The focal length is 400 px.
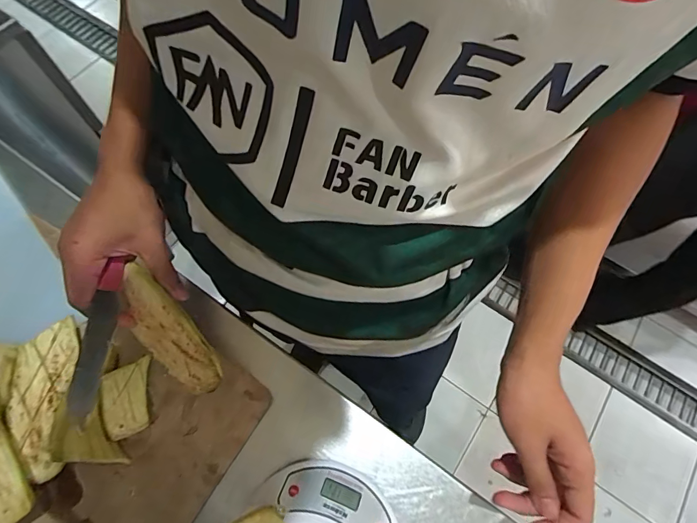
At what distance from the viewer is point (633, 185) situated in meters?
0.326

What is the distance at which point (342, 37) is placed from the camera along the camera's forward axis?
168mm

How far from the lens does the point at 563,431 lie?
323 millimetres

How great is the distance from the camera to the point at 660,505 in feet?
4.062

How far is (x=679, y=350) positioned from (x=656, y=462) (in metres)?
0.400

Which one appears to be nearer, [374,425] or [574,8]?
[574,8]

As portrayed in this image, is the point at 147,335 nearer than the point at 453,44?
No

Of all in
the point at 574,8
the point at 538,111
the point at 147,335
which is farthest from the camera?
the point at 147,335

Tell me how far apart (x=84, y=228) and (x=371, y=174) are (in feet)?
0.920

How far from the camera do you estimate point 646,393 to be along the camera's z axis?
137.0 cm

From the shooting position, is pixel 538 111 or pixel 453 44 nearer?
pixel 453 44

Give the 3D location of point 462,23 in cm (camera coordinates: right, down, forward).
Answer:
(4.2, -8.9, 14.7)

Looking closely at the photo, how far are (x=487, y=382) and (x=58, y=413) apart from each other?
1.119 m

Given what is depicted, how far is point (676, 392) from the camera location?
135.7 centimetres

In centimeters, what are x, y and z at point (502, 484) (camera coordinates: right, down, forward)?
(46.5, 67.7, 119.8)

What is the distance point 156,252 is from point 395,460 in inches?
12.74

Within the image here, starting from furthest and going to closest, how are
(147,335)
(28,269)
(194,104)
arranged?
(28,269) → (147,335) → (194,104)

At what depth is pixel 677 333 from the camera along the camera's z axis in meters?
1.382

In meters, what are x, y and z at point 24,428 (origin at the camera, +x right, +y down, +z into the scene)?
(-0.311, 0.161, 0.380)

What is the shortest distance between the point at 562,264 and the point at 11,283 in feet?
2.269

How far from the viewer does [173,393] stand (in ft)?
1.417

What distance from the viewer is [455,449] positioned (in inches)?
49.68

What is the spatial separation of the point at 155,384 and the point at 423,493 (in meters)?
0.305
